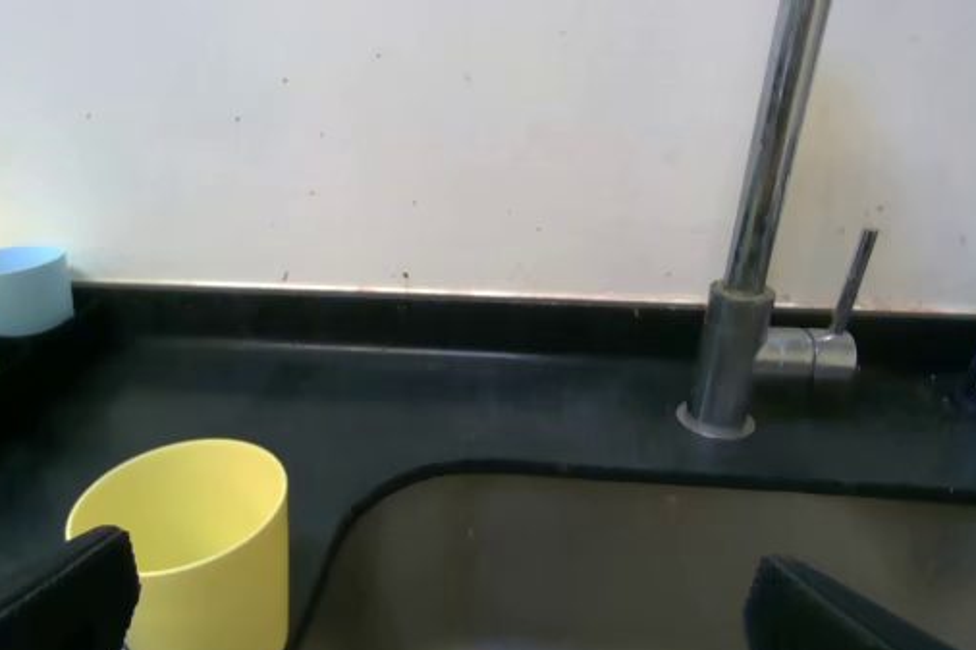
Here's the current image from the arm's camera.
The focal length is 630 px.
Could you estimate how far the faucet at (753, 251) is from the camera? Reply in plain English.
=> The distance between the lens and the faucet at (753, 251) is 35.8 cm.
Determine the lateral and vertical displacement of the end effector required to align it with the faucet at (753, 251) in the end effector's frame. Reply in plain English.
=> To center the faucet at (753, 251) on the tool axis, the gripper moves 17.3 cm right and 4.2 cm down.
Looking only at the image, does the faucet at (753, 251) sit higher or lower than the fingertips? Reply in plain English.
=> In the image, the faucet at (753, 251) appears higher than the fingertips.
